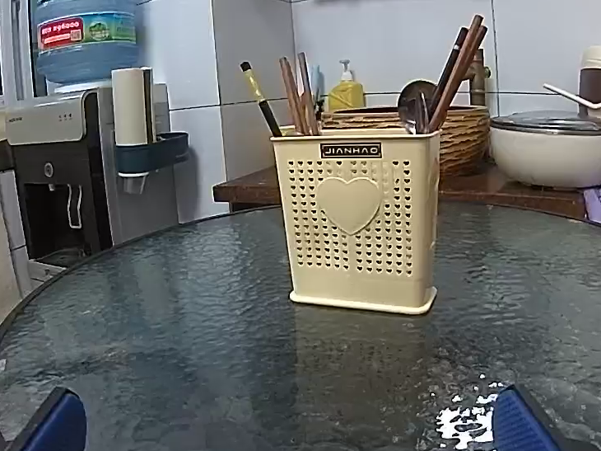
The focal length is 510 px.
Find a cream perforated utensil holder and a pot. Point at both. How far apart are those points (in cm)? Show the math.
Cream perforated utensil holder: pixel (356, 226), depth ≈ 43.6 cm
Pot: pixel (552, 147), depth ≈ 81.3 cm
Difference across the image ≈ 44.4 cm
Depth difference = 81.3 - 43.6 = 37.7 cm
Straight-line distance = √(difference across the image² + depth difference²) = √(44.4² + 37.7²) = 58.2 cm
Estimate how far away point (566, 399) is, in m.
0.289
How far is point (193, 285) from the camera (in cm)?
55.6
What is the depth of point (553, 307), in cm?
42.2
